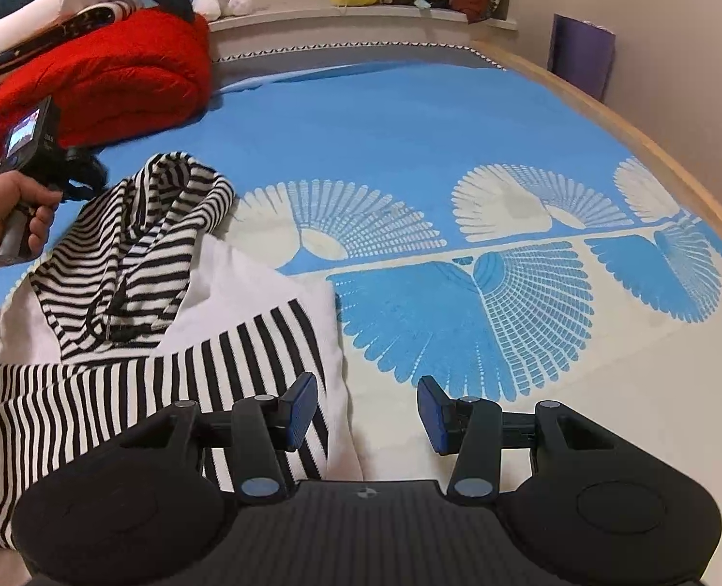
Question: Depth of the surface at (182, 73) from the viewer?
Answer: ~53 cm

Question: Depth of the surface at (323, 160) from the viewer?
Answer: ~48 cm

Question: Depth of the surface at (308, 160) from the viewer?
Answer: ~48 cm

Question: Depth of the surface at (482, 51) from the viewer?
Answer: ~99 cm

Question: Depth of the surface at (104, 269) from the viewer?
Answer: ~34 cm

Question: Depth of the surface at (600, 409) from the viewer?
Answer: ~24 cm

